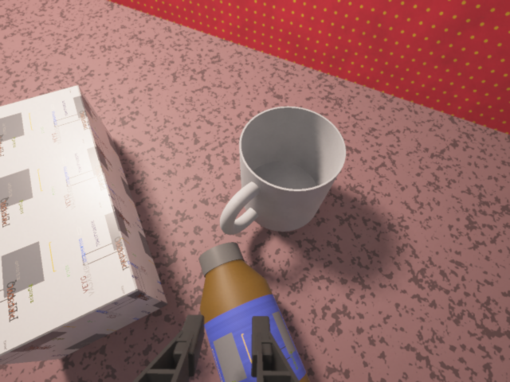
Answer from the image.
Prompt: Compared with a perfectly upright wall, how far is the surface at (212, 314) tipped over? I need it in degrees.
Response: 47

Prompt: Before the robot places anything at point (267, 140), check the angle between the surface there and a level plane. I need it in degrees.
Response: 89

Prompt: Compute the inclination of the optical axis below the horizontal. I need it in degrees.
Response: 61

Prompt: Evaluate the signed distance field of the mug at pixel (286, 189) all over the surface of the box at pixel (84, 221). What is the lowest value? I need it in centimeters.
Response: 5.6

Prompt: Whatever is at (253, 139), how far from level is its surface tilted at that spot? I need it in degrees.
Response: 89

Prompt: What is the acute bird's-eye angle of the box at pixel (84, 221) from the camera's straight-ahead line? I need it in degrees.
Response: 30

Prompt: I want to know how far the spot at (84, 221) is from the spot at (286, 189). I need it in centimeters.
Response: 12.3

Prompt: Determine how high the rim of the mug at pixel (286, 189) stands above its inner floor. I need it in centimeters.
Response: 6.8

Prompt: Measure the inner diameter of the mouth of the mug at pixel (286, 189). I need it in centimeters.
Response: 7.0

